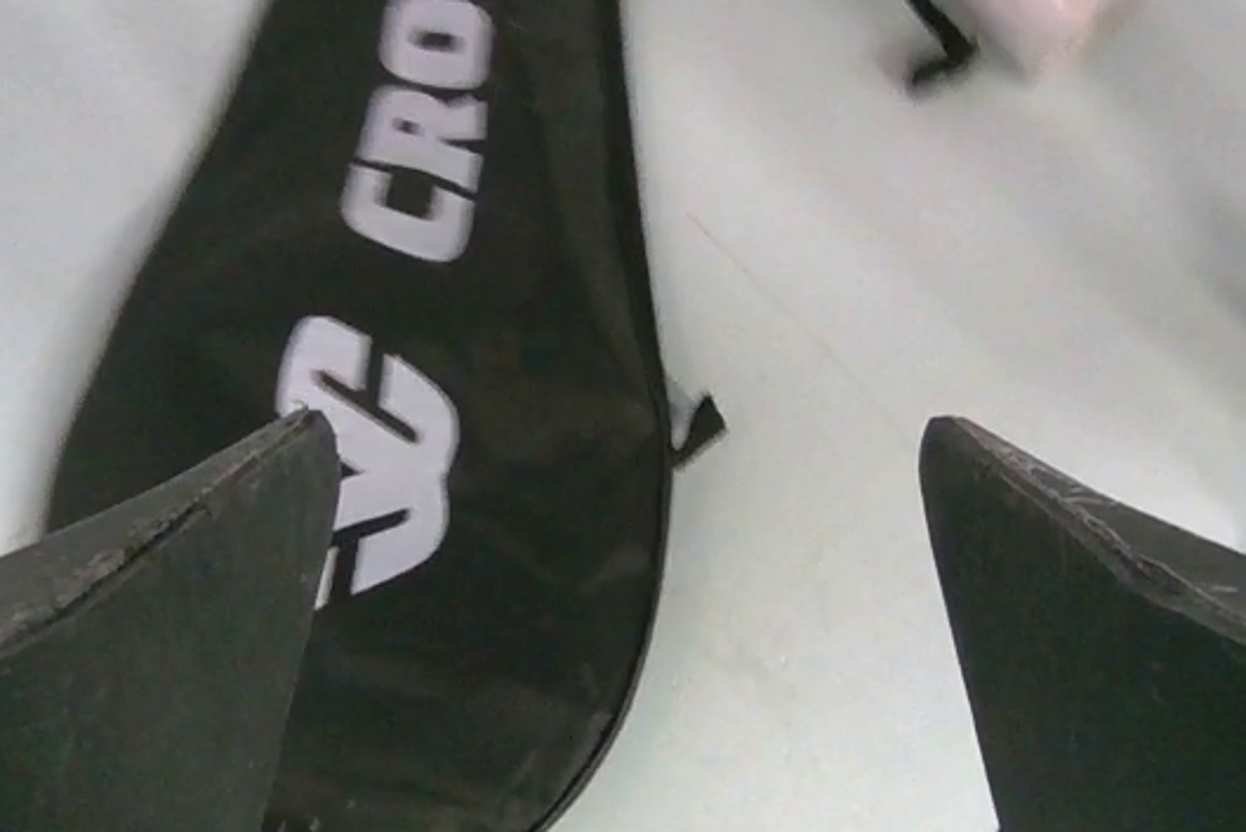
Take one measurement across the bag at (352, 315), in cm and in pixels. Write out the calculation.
True size ≈ 21.9 cm
Opposite edges: (118, 315), (653, 315)
Size in the image = 653 - 118 = 535 px
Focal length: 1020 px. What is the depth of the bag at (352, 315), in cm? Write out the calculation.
Depth = focal length × true size / size in the image = 1020 × 21.9 / 535 = 41.8 cm
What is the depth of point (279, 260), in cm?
42.5
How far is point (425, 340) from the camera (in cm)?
42.0
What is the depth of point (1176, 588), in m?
0.084
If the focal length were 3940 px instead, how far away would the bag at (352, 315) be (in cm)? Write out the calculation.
Depth = focal length × true size / size in the image = 3940 × 21.9 / 535 = 161.3 cm
